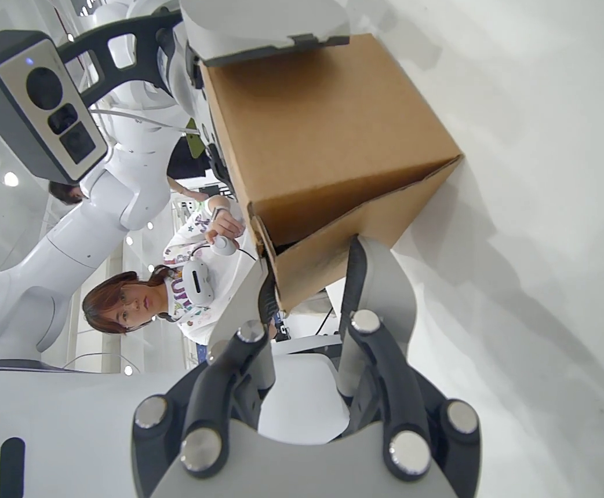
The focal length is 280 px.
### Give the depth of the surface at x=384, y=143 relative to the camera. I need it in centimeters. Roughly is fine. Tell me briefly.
10 centimeters.

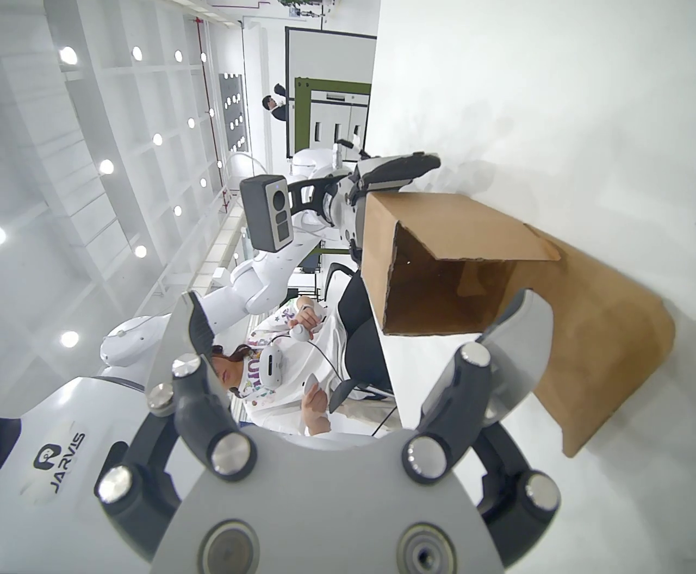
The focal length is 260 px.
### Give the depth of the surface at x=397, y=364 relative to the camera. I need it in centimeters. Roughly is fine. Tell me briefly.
39 centimeters.

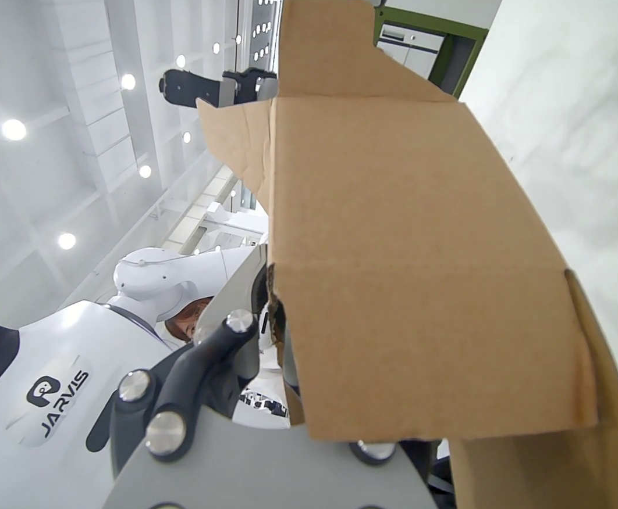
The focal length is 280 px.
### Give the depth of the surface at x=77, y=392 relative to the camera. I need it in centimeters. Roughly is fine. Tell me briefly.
28 centimeters.

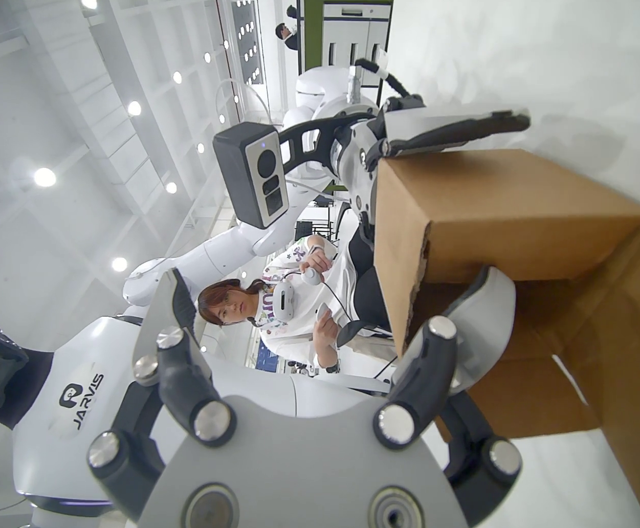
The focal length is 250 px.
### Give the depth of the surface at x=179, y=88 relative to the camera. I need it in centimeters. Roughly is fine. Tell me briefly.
435 centimeters.

